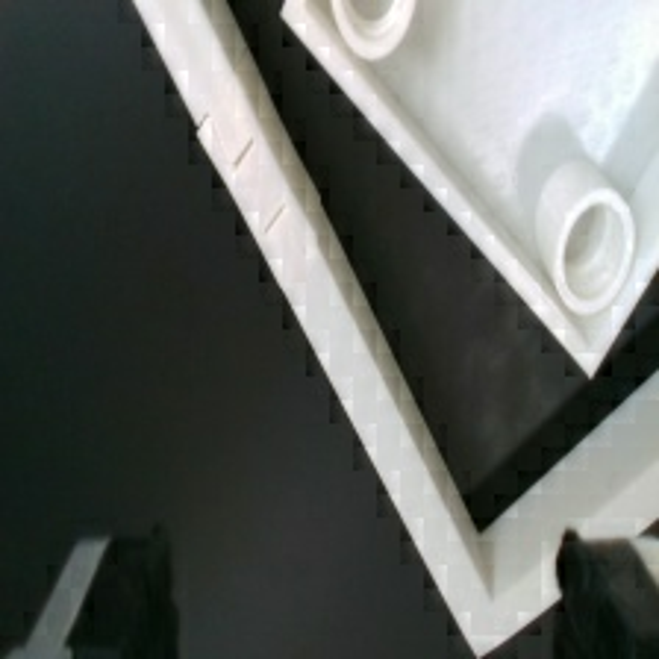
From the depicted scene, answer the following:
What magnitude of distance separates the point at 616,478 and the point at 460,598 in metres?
0.086

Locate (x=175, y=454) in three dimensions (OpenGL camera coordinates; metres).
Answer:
(-0.092, -0.043, -0.270)

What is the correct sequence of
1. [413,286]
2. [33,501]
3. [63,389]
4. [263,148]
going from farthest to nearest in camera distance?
[33,501]
[63,389]
[413,286]
[263,148]

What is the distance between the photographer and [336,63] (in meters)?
0.170

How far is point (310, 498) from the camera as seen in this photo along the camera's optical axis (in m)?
0.274

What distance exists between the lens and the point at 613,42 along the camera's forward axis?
0.619ft

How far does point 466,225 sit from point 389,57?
50 millimetres

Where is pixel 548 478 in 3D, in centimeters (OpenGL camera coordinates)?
(11.9, -4.8, -25.8)

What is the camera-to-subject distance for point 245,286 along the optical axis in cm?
23.6

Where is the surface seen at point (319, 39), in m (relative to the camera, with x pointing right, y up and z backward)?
(-0.005, 0.058, -0.169)

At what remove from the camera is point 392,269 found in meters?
0.226

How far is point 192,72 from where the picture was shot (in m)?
0.177

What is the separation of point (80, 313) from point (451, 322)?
0.629ft

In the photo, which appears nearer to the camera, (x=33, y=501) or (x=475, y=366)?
(x=475, y=366)

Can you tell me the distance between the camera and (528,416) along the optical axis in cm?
24.8

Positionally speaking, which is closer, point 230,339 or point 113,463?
point 230,339

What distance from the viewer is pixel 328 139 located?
0.687 feet

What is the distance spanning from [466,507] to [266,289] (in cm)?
13.3

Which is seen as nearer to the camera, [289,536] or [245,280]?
[245,280]

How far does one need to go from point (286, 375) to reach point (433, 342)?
7.9cm

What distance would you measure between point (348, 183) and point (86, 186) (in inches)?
4.92

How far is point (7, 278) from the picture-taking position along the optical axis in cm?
23.9

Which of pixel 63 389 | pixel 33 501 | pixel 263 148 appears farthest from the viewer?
pixel 33 501
